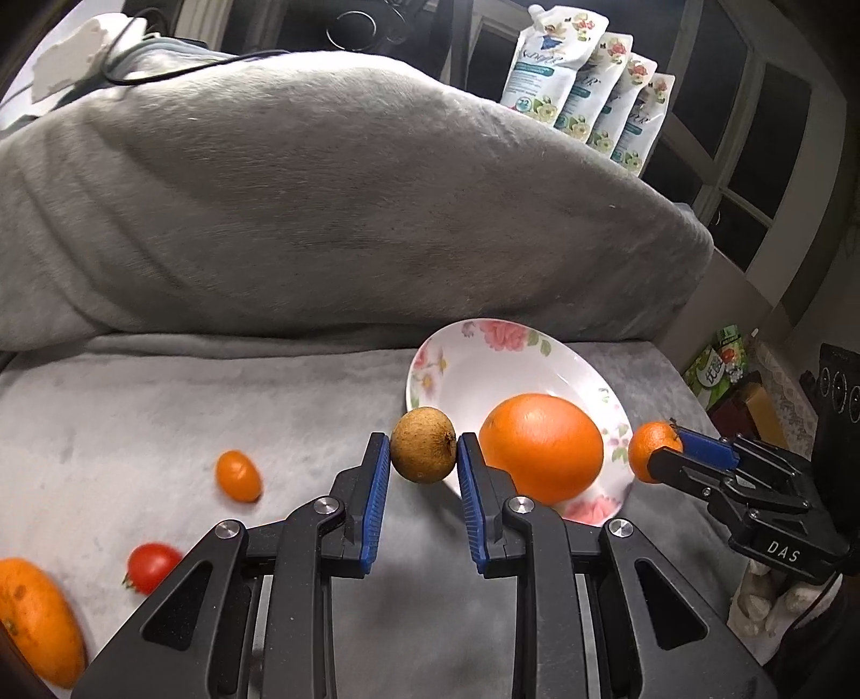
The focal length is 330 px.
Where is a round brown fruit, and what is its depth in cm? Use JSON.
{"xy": [422, 437], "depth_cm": 11.4}
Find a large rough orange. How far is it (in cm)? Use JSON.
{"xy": [538, 437], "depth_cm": 15.6}
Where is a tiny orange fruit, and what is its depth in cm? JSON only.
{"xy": [237, 474], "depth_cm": 14.2}
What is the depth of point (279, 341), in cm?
23.2
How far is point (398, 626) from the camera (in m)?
0.123
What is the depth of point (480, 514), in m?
0.077
